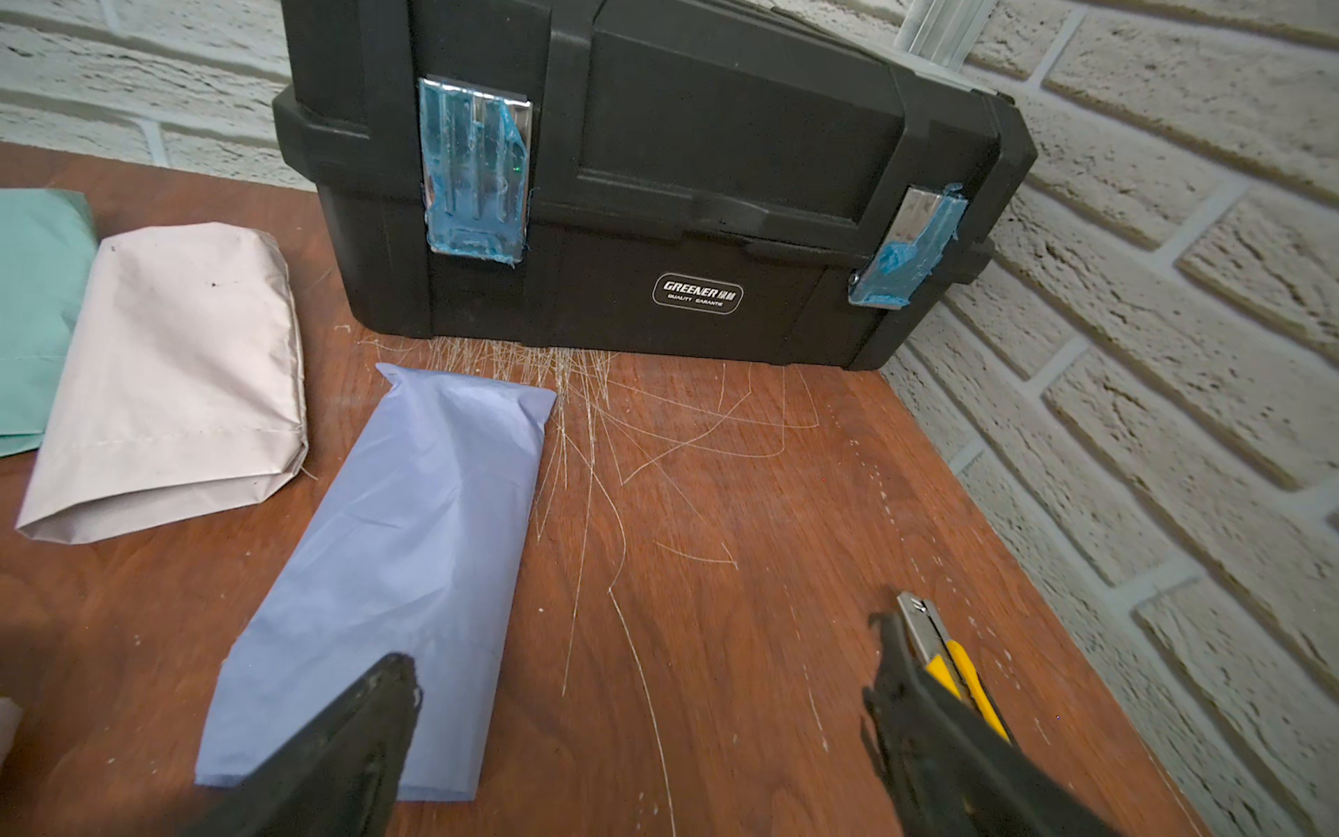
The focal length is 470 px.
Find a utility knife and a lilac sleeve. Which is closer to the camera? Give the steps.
Utility knife: at (955, 668), depth: about 22.8 cm
Lilac sleeve: at (406, 566), depth: about 17.5 cm
Compare the depths: 17.5 < 22.8
Answer: lilac sleeve
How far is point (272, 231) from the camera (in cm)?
31.3
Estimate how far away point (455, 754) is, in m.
0.150
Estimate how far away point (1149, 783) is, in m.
0.226
